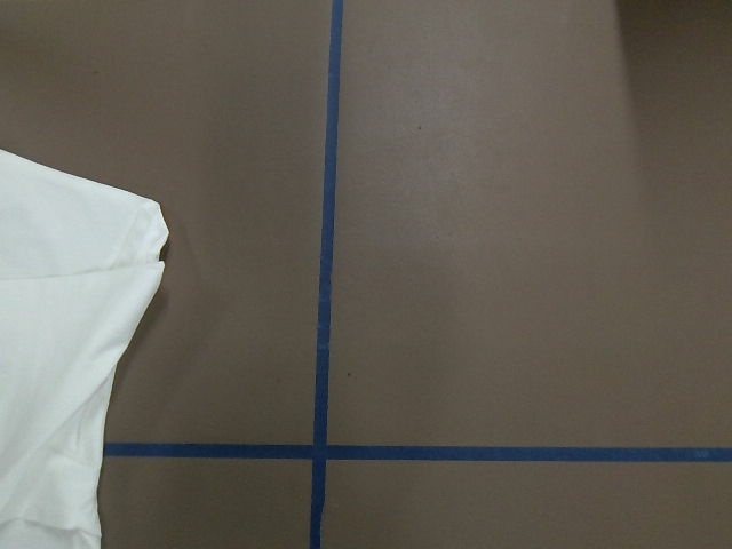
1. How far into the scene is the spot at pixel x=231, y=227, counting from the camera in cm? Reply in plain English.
Depth: 43.8cm.
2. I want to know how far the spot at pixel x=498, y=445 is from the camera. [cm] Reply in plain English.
39.1cm, roughly.
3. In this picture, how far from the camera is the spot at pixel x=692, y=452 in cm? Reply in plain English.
The camera is 38.6cm from the spot at pixel x=692, y=452.
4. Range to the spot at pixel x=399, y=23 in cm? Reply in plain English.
Somewhere near 47.8cm.
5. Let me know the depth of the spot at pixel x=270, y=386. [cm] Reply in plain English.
40.6cm or so.
